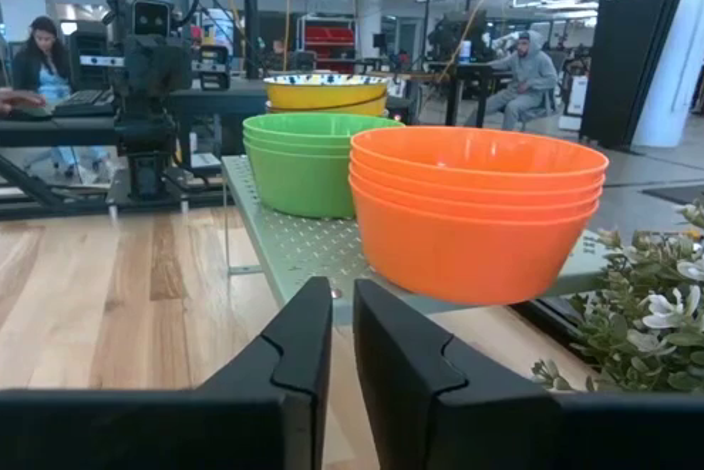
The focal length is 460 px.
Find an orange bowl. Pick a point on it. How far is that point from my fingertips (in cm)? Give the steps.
Where the fingertips would meet: pixel (340, 296), depth ≈ 10.9 cm
Orange bowl: pixel (461, 261), depth ≈ 19.7 cm
Forward = object depth − fingertip depth = 19.7 − 10.9 = 8.8 cm
Right of the fingertips ≈ 6.1 cm
Down from the fingertips ≈ 0.0 cm
Total distance = √(forward² + right² + down²) = √(8.8² + 6.1² + 0.0²) = 10.7 cm
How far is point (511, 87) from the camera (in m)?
4.371
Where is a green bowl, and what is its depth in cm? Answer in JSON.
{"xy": [300, 180], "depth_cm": 30.2}
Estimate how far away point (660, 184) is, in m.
3.723
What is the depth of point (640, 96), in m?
4.509
